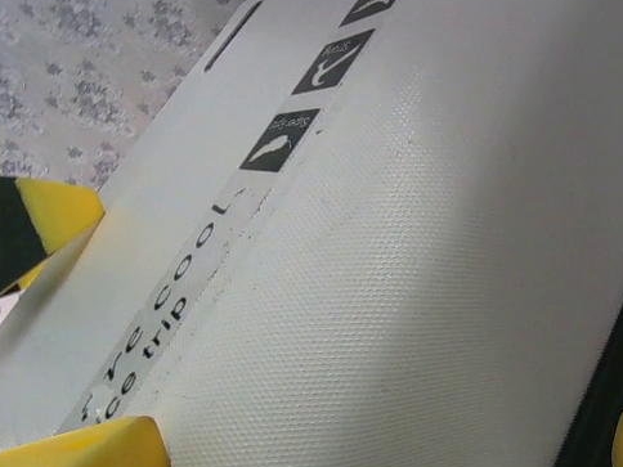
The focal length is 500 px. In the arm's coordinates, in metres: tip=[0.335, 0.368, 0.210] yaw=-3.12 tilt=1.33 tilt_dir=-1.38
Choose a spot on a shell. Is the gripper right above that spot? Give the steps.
Shell: pixel (420, 261)
Spot straight below the gripper: (388, 439)
Error right in the image ≈ 0.021 m
Error up in the image ≈ 0.019 m
Image right, in the arm's axes = (cos(yaw), sin(yaw)) = (cos(-3.12), sin(-3.12)) = (-1.000, -0.022)
Image up, in the arm's axes = (-sin(yaw), cos(yaw)) = (0.022, -1.000)
Move = error right × image right + error up × image up = 0.021 × (-1.000, -0.022) + 0.019 × (0.022, -1.000) = (-0.021, -0.019) m
New position = tip + move = (0.335, 0.368) + (-0.021, -0.019) = (0.314, 0.349) m
Distance to move = √((-0.021)² + (-0.019)²) = 0.028 m
Lined up (within 0.02 m)? 0.028 ≥ 0.02, so no
